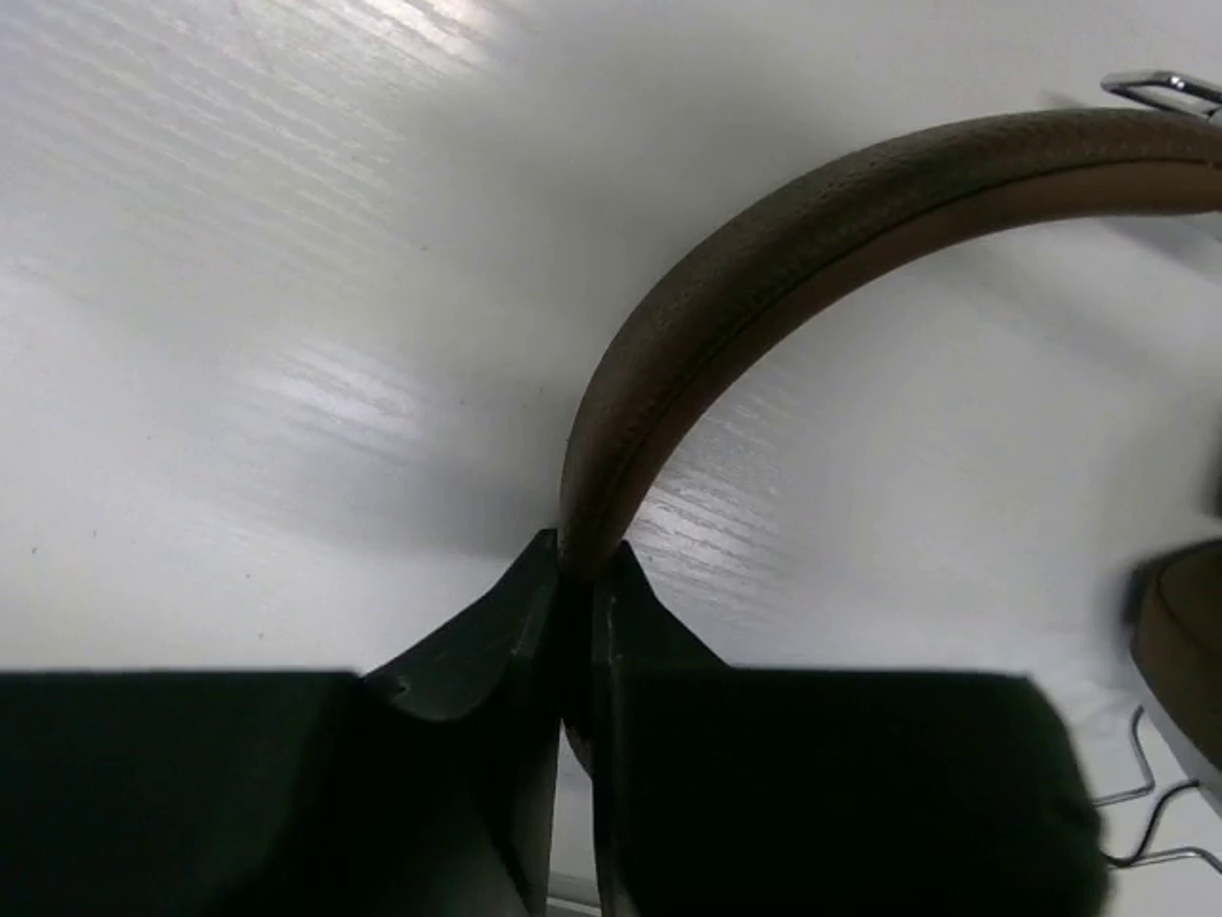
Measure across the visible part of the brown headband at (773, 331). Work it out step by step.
Physical span ≈ 9.4 cm
Opposite edges: (567, 452), (1149, 111)
Span in the image = √((1149 − 567)² + (452 − 111)²) = 675 px
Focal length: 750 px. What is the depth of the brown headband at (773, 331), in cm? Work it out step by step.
Depth = focal length × physical span ÷ span in the image = 750 × 9.4 ÷ 675 = 10.4 cm
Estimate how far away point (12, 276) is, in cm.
11.9
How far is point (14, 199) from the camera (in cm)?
11.4
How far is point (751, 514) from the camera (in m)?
0.152
